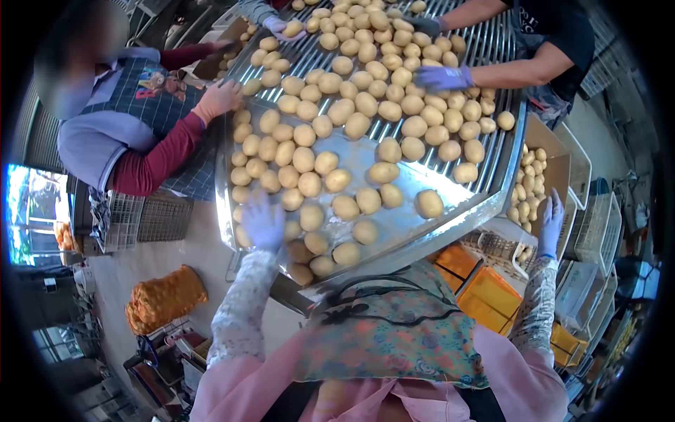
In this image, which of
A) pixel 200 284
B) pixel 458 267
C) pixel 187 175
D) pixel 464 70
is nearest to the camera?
pixel 464 70

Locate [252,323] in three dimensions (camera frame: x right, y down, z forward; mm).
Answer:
(-159, 222, 341)

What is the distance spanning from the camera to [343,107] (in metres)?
0.530

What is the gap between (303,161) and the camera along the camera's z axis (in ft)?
1.847

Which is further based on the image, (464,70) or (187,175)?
(187,175)

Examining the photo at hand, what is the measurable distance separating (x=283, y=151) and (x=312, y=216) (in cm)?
19.3

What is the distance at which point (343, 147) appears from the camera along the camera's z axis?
58.2 cm

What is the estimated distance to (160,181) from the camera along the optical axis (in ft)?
1.240

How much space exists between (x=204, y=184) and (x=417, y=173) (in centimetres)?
61.3

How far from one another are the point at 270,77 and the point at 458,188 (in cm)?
66.1

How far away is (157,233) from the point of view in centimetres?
114.8

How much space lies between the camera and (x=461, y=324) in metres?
0.228

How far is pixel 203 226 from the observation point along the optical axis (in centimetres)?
144.1

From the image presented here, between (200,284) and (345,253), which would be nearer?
(345,253)

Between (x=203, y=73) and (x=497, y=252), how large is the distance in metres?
1.605

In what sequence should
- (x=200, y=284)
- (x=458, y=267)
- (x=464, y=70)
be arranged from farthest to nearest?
(x=200, y=284) → (x=458, y=267) → (x=464, y=70)

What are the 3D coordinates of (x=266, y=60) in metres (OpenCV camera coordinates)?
(-0.243, -0.495, 0.594)

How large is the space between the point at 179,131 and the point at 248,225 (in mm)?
300

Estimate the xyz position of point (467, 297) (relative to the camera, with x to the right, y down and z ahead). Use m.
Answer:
(0.732, 0.516, 0.976)

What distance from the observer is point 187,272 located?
137.0 cm

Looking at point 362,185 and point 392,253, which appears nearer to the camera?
point 392,253

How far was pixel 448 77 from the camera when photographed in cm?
44.0

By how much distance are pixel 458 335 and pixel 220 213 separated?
0.643 metres
